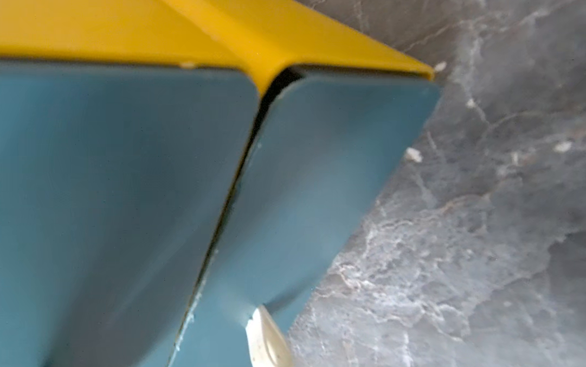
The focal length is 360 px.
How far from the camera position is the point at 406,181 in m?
0.143

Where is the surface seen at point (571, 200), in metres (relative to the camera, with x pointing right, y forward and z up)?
(0.067, 0.117, -0.004)

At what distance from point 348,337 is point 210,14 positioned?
0.438 feet

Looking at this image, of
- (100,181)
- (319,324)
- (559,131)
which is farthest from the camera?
(319,324)

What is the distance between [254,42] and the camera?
82 mm

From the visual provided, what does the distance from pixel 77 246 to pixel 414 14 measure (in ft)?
0.403

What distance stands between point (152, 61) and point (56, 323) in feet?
0.194

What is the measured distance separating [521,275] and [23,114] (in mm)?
133

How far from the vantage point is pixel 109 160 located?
0.058 metres

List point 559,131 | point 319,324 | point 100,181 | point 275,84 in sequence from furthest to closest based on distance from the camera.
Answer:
point 319,324, point 559,131, point 275,84, point 100,181

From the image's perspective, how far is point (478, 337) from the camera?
0.442 ft

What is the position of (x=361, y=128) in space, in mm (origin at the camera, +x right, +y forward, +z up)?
(17, 110, 14)

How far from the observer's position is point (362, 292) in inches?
6.30

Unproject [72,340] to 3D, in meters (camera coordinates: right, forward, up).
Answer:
(-0.054, 0.078, -0.036)

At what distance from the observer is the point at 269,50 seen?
0.266 feet

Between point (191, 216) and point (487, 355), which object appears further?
point (487, 355)

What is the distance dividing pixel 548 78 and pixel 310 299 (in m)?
0.113

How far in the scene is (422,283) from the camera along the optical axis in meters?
0.144

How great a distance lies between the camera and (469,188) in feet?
0.429

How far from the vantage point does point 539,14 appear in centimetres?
11.6

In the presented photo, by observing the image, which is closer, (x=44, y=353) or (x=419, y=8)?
(x=44, y=353)

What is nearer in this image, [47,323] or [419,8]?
[47,323]

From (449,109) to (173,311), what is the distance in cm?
10.3
